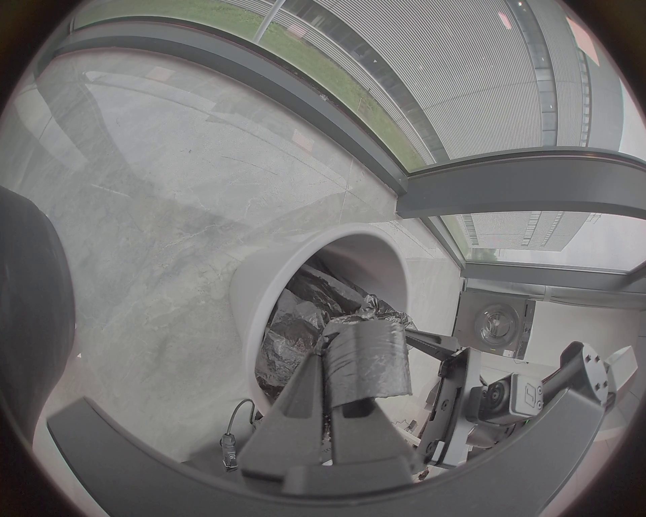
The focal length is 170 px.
Depth ordering question: point x=410, y=237 in front of point x=256, y=192 relative to the camera? No
What's the depth of point x=212, y=350 in this frame in mm? Digits only. 283
What's the camera's distance to point x=187, y=331 in mm? Digits only. 256
